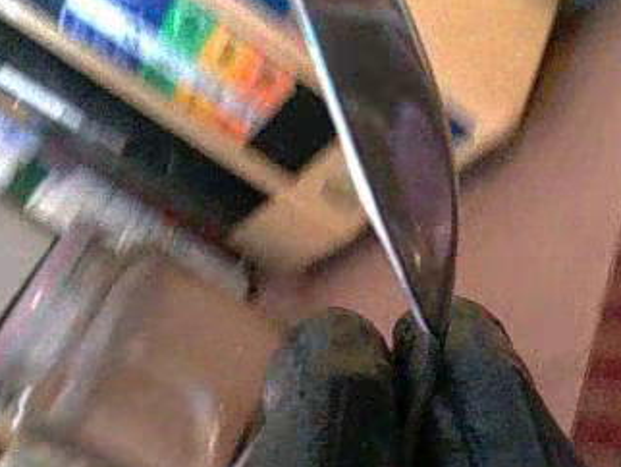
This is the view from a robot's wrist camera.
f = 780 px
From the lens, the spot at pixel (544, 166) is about 0.317 meters away.
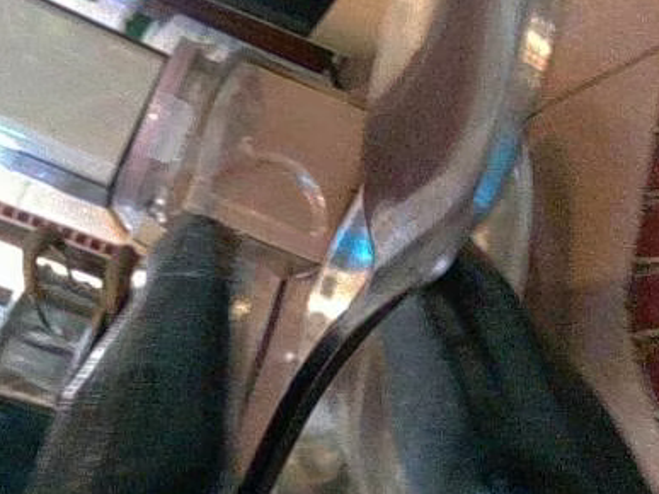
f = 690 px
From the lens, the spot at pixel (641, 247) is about 0.193 meters away.
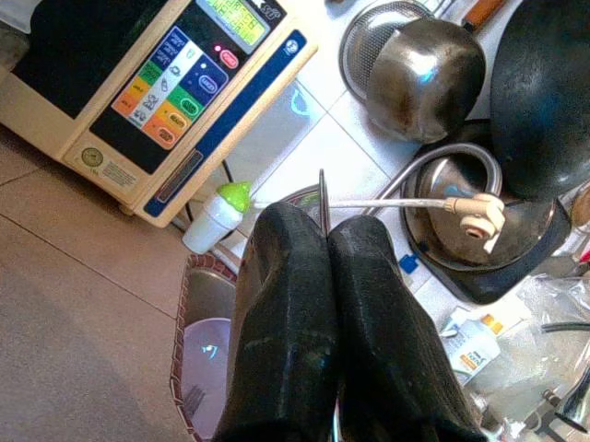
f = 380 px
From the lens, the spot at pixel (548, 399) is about 0.729 meters away.
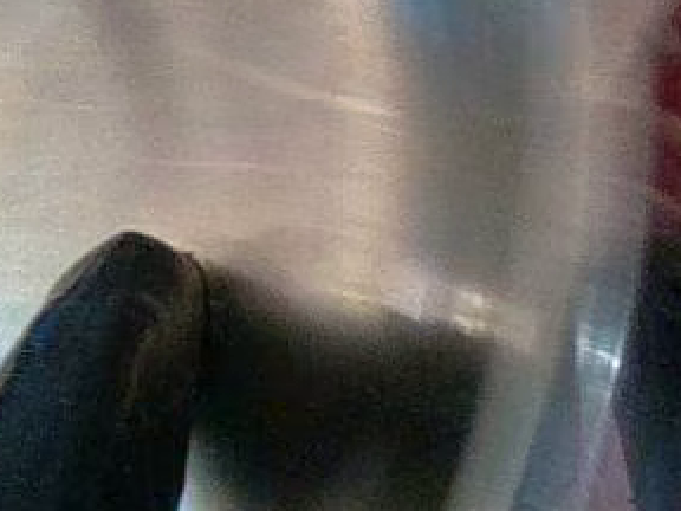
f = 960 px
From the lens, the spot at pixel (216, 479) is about 0.096 meters away.
